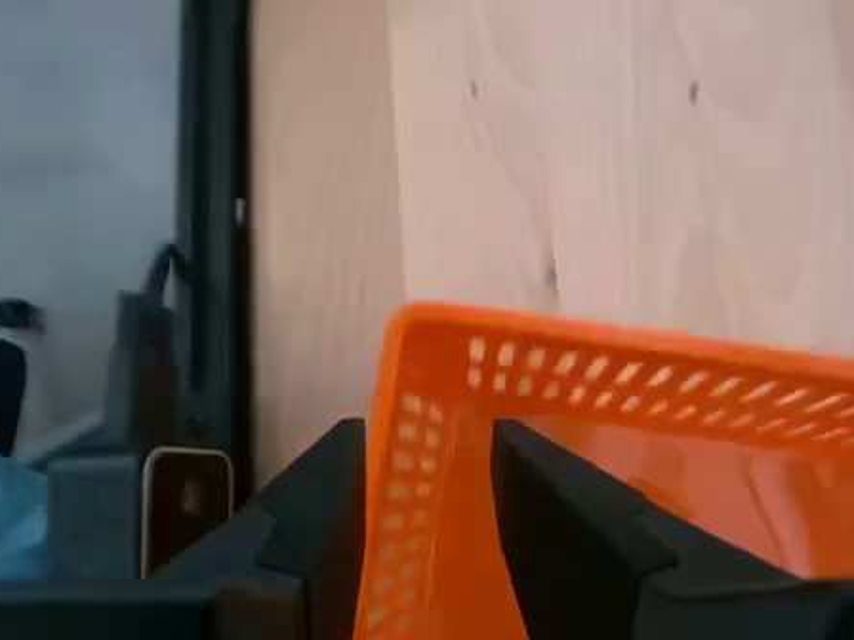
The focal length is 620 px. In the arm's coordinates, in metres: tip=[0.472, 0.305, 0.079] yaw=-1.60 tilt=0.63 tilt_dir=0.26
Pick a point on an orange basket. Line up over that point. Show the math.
Orange basket: at (809, 454)
Going straight down, the gripper lands at: (471, 467)
Error right in the image ≈ 0.095 m
Error up in the image ≈ 0.003 m
Image right, in the arm's axes = (cos(yaw), sin(yaw)) = (cos(-1.60), sin(-1.60)) = (-0.029, -1.000)
Image up, in the arm's axes = (-sin(yaw), cos(yaw)) = (1.000, -0.029)
Move = error right × image right + error up × image up = 0.095 × (-0.029, -1.000) + 0.003 × (1.000, -0.029) = (0.000, -0.095) m
Target = tip + move = (0.472, 0.305) + (0.000, -0.095) = (0.472, 0.210) m
Length of the move = √(0.000² + (-0.095)²) = 0.095 m
Lined up before moving (within 0.02 m)? 0.095 ≥ 0.02, so no
